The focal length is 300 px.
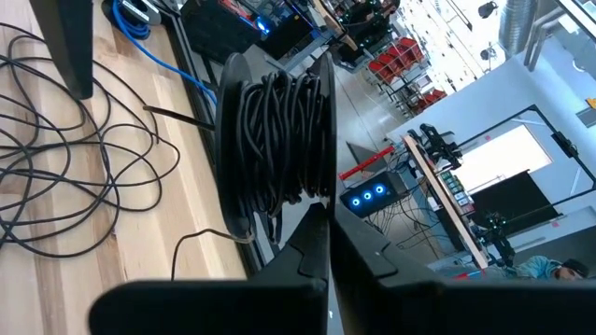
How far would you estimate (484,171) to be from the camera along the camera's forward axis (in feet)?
11.40

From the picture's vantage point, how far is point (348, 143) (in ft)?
12.09

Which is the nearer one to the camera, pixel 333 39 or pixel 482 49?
pixel 333 39

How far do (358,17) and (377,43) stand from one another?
0.50 m

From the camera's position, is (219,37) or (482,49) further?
(482,49)

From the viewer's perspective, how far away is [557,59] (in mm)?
3753

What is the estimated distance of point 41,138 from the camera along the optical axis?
0.26 meters

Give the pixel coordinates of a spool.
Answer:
(278, 148)

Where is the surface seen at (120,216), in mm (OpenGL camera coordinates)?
(-167, -46, -281)

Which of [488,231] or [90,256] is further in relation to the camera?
[488,231]

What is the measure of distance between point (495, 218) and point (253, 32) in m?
2.63

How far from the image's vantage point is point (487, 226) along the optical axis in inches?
108.76

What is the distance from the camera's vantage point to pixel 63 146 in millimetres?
272

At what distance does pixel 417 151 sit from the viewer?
2.59 meters

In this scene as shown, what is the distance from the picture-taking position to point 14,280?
0.20m

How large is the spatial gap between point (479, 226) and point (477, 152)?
115.1cm

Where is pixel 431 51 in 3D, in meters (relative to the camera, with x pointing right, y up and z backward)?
(2.092, 1.819, -4.701)

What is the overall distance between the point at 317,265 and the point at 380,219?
10.557ft
